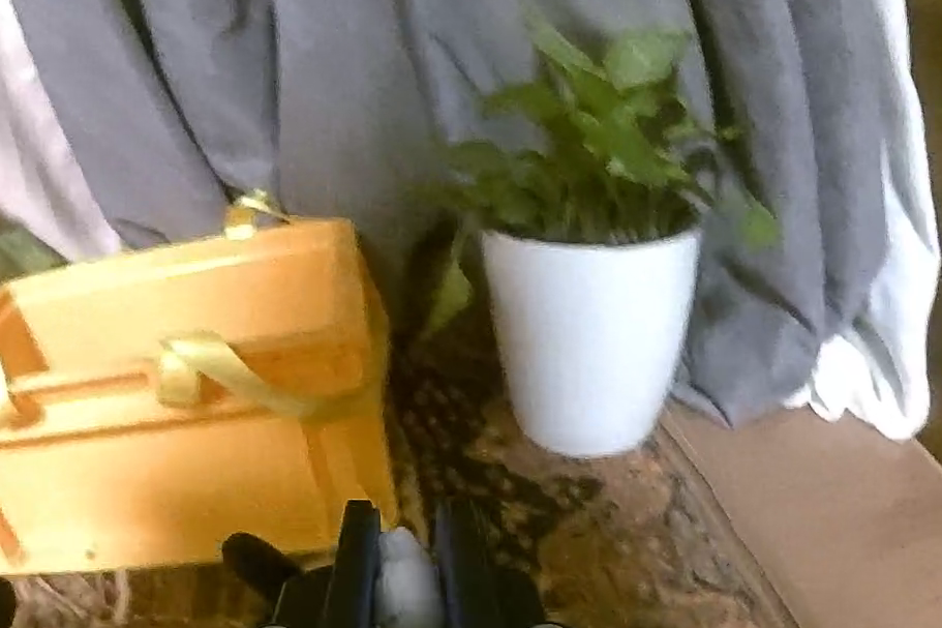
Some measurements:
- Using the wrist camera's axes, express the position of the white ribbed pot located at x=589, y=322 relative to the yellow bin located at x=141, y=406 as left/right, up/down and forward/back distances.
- right: 9.4 inches, up: 1.7 inches and forward: 2.3 inches
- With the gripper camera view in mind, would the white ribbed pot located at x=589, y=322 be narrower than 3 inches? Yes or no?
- no
